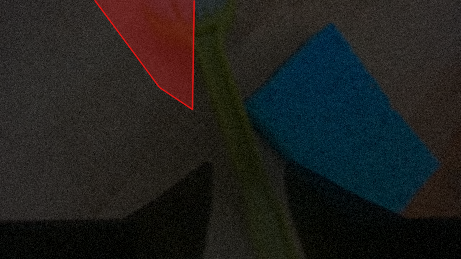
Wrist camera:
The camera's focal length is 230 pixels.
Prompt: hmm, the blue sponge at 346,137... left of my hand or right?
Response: Right.

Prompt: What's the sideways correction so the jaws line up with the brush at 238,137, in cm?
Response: 0.6 cm left.

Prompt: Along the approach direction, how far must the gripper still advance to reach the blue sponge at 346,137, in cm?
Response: 1.6 cm.

